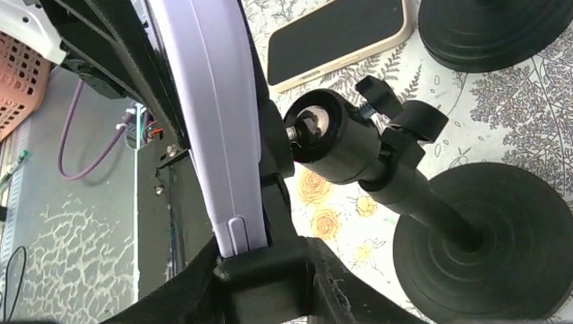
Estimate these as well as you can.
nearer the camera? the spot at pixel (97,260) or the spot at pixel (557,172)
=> The spot at pixel (557,172).
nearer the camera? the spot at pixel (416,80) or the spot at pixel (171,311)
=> The spot at pixel (171,311).
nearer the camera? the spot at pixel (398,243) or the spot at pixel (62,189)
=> The spot at pixel (398,243).
